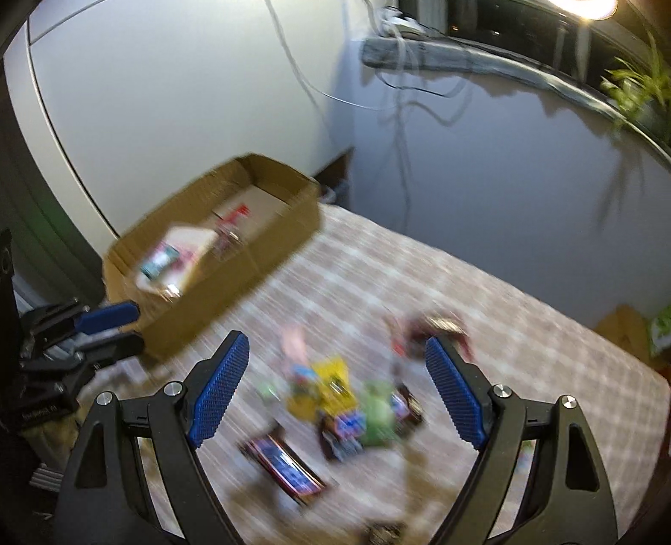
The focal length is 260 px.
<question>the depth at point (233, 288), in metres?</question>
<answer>It's roughly 0.254 metres from the lens.</answer>
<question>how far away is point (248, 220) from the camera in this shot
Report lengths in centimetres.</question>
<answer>Around 33.7 centimetres.</answer>
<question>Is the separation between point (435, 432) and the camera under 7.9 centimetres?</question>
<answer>No</answer>
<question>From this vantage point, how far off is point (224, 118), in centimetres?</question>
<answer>Roughly 35.6 centimetres from the viewpoint.</answer>
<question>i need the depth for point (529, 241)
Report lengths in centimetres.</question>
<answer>Looks like 54.8 centimetres.</answer>
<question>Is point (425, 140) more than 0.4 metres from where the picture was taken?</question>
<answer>Yes</answer>
